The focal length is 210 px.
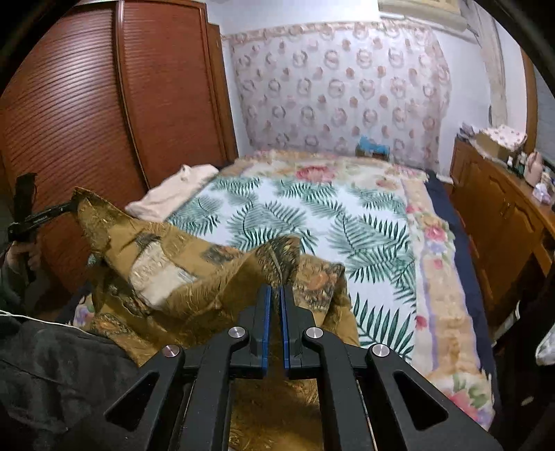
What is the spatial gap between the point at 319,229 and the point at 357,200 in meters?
0.15

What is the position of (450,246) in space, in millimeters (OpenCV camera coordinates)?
(732, 43, 690)

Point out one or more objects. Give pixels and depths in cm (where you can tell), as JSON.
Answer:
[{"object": "golden-brown patterned garment", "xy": [194, 264]}, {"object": "bed", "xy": [346, 215], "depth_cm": 44.7}]

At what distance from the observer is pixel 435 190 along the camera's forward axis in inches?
41.92

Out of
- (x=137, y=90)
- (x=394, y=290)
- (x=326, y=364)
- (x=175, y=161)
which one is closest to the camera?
(x=326, y=364)

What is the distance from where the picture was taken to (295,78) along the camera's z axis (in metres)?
1.76

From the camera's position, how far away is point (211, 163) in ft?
4.73

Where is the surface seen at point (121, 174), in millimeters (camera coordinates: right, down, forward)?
(-778, -307, 841)

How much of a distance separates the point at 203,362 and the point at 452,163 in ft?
8.21

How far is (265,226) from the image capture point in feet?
1.45

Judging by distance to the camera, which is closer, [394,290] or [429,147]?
[394,290]

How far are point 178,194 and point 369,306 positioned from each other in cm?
55.0

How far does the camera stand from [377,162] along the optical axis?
4.615 ft

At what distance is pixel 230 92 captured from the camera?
6.688 ft

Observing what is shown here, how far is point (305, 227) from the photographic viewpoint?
0.43 meters

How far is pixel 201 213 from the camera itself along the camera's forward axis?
20.16 inches

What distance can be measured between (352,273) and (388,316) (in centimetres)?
9.4
